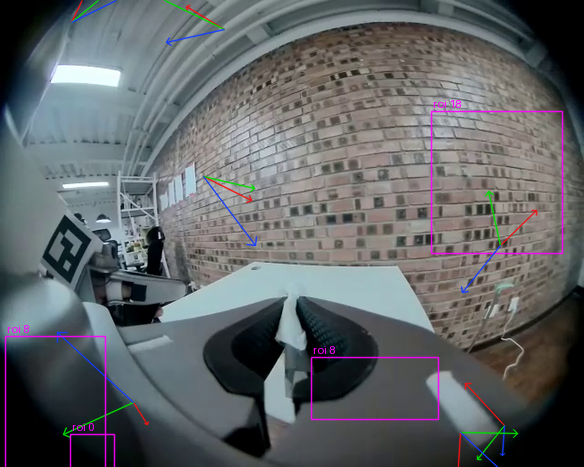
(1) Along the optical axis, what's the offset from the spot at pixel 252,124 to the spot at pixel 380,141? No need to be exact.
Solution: Close to -10 in.
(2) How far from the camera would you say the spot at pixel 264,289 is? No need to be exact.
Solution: Maybe 20 in.
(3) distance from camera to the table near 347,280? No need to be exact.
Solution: That's 19 in.
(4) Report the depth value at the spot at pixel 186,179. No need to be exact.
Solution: 46 in from the camera.
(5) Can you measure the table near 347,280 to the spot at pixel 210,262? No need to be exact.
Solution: Somewhere around 45 in.
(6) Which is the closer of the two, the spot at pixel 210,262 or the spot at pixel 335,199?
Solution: The spot at pixel 335,199 is nearer.
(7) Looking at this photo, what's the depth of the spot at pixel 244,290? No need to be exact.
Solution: 20 in.
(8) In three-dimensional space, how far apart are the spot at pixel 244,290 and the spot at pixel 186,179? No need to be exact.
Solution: Approximately 54 in.
